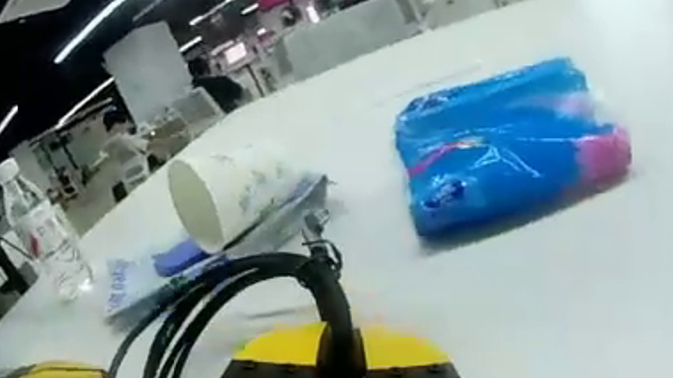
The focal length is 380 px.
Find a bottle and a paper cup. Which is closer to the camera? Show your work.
Bottle: at (50, 242), depth ≈ 31.9 cm
Paper cup: at (221, 189), depth ≈ 23.2 cm
Compare the depths: 23.2 < 31.9
Closer: paper cup
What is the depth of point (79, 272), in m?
0.345
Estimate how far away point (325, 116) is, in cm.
60.1
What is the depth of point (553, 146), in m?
0.178
